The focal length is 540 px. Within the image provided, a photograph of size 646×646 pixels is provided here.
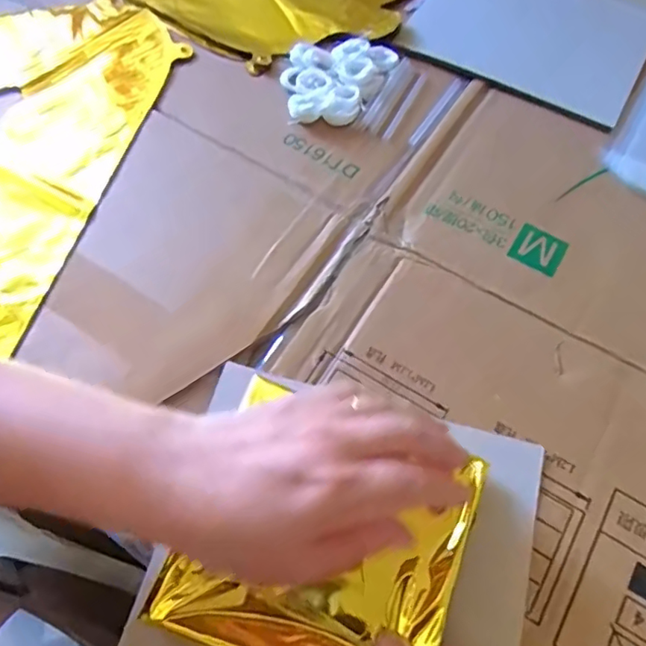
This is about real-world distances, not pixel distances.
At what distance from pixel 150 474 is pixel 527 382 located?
225mm

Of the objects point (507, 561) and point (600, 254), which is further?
point (600, 254)

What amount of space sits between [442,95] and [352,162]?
0.11 meters

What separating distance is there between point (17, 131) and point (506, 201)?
14.71 inches

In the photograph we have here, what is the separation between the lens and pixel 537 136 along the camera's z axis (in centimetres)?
42.5

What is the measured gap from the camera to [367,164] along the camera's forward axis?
1.343 feet

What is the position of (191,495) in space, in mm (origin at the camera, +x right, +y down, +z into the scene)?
(-52, 68, 214)

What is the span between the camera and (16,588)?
1.209ft

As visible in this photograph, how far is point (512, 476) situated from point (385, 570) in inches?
3.45

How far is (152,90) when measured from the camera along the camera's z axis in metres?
0.44

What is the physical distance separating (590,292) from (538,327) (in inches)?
2.02

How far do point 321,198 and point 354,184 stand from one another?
0.03 m

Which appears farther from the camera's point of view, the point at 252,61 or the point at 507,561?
the point at 252,61

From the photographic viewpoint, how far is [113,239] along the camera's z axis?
1.229 ft

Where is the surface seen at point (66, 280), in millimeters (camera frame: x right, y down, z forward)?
(-171, -28, 361)

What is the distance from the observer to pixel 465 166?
0.41m

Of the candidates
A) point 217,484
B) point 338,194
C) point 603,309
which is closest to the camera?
point 217,484

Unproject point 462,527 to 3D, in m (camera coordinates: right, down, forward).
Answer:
(0.072, 0.106, 0.280)

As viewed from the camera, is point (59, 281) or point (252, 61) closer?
point (59, 281)

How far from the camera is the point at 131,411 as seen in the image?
0.775ft

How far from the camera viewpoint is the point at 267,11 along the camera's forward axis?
48.7cm

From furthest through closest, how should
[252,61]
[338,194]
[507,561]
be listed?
[252,61]
[338,194]
[507,561]

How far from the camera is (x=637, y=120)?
1.415ft
